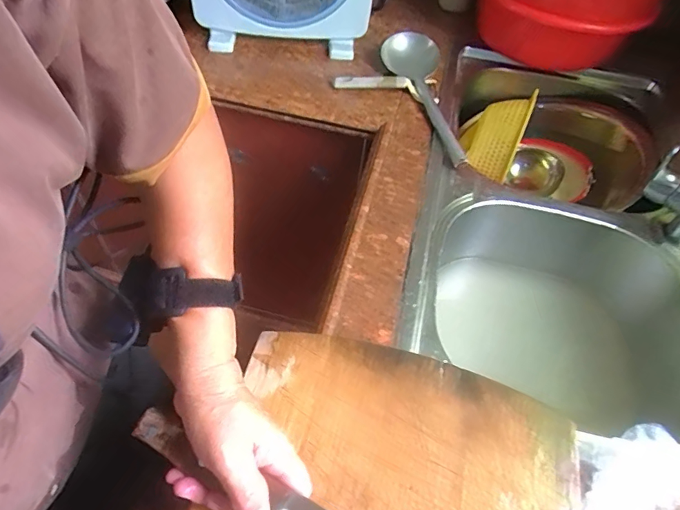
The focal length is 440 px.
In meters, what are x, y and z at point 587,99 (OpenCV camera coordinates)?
(0.459, -0.288, 0.853)

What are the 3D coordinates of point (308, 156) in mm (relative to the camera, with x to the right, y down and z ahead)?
(-57, -176, 801)

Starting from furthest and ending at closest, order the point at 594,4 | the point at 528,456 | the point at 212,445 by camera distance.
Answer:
the point at 594,4 > the point at 528,456 > the point at 212,445

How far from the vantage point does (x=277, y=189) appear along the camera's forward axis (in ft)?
2.762

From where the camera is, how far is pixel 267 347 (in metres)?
0.407

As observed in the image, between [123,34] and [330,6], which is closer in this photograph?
[123,34]

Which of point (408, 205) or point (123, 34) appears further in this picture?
point (408, 205)

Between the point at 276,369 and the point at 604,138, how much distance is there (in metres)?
0.806

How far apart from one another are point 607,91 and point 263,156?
643mm

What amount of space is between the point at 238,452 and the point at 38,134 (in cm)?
21.6

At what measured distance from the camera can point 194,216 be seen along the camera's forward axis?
0.321 meters

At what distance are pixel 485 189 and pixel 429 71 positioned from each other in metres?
0.250

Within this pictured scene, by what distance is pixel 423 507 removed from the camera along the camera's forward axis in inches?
13.41

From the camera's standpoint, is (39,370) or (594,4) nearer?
(39,370)

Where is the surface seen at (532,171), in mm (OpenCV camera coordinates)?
(358, -154, 844)

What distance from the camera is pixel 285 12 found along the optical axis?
77.3cm

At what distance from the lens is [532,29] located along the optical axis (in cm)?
74.0

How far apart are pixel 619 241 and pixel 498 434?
1.248 ft

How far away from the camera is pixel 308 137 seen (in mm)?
789

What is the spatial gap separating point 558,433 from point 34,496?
413 mm

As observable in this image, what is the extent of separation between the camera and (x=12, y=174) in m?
0.200

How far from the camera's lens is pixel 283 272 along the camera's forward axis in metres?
0.866

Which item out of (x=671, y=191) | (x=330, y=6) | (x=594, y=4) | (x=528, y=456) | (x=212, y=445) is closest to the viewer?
(x=212, y=445)
